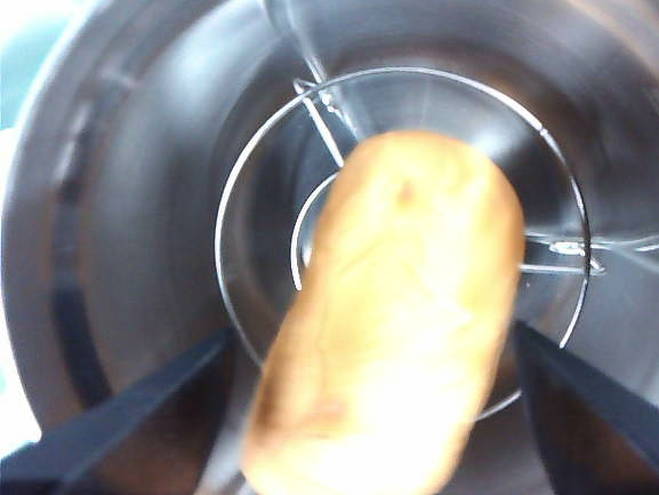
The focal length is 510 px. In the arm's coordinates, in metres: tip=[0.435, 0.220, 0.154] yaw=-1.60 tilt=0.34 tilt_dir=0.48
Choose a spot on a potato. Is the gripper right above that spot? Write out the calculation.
Potato: at (394, 311)
Where the gripper would land: (378, 342)
Error right in the picture ≈ 0.006 m
Error up in the picture ≈ 0.013 m
Picture right, in the arm's axes = (cos(yaw), sin(yaw)) = (cos(-1.60), sin(-1.60)) = (-0.029, -1.000)
Picture up, in the arm's axes = (-sin(yaw), cos(yaw)) = (1.000, -0.029)
Move = error right × picture right + error up × picture up = 0.006 × (-0.029, -1.000) + 0.013 × (1.000, -0.029) = (0.013, -0.006) m
New position = tip + move = (0.435, 0.220) + (0.013, -0.006) = (0.448, 0.214) m
Length of the move = √(0.013² + (-0.006)²) = 0.014 m
Lined up (within 0.02 m)? 0.014 < 0.02, so yes
